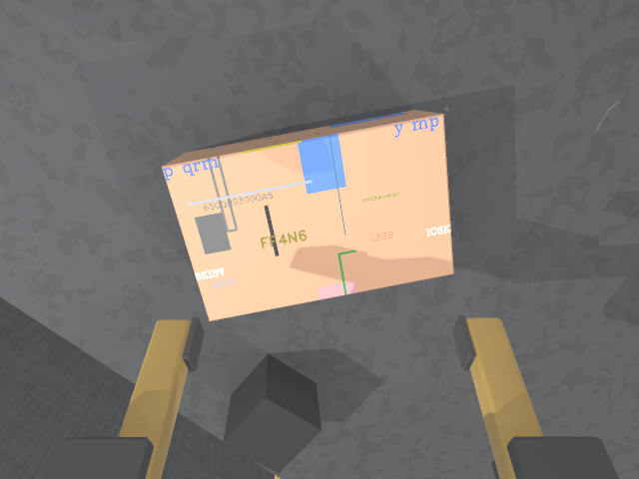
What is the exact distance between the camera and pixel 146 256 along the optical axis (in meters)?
0.212

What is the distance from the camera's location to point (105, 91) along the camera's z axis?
184 millimetres

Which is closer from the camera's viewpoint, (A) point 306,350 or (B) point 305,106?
(B) point 305,106

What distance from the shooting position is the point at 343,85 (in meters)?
0.192

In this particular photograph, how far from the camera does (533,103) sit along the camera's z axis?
202 mm

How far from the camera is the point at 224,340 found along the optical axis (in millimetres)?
233

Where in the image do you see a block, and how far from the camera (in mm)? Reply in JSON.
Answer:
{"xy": [273, 414], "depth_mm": 208}

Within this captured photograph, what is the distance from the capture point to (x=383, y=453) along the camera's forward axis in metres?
0.272

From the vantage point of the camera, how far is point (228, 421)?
22.4cm

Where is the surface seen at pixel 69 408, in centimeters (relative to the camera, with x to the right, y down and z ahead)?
(-36.5, 24.7, 59.7)

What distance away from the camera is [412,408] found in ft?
0.856

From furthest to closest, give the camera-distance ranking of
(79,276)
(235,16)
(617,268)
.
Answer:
(617,268) → (79,276) → (235,16)

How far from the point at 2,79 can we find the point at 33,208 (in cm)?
5.9

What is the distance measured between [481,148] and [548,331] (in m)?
0.125

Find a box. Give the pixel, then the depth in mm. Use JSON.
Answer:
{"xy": [316, 213], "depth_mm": 169}

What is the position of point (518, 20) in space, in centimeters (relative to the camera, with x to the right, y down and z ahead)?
(9.2, -10.1, 18.8)

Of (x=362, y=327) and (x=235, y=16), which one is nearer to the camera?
(x=235, y=16)

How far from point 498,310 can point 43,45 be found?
26.6 cm

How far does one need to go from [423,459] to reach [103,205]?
25.4 cm
